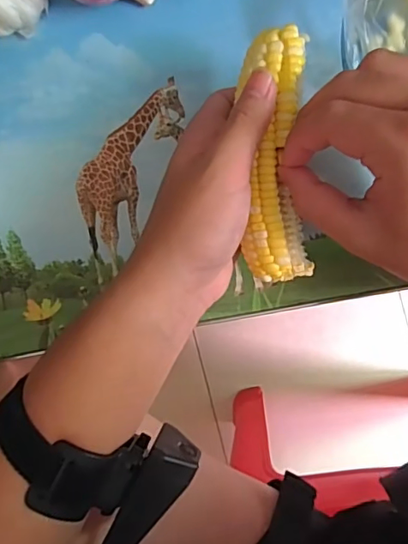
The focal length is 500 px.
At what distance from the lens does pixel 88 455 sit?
27.8 cm

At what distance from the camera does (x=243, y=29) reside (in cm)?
30.7

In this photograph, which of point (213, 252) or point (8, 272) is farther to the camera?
point (8, 272)

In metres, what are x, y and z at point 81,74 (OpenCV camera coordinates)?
(-0.084, -0.136, 0.336)

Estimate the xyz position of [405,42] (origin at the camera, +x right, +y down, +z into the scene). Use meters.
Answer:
(0.121, -0.138, 0.283)

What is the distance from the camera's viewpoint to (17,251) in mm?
363

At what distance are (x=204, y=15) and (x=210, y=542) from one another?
0.36 meters

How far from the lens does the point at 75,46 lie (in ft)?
1.09

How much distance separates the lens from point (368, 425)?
0.82 m

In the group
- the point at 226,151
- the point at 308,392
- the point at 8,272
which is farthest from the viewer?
the point at 308,392

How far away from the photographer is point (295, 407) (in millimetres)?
837

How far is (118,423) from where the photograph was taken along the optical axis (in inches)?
11.03

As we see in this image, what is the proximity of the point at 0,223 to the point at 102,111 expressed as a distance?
0.11 m

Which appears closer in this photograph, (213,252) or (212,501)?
(213,252)

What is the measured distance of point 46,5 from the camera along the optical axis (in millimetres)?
328

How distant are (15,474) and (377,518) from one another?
0.967ft

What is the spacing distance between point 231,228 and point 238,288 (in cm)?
8.9

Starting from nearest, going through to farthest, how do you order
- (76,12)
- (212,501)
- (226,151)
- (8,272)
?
(226,151) < (76,12) < (8,272) < (212,501)

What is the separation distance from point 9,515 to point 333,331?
0.62m

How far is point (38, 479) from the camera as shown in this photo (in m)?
0.27

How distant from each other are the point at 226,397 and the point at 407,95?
0.73 metres

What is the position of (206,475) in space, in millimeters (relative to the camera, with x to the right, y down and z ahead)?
(3, 160, 423)

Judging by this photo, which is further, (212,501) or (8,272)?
(212,501)
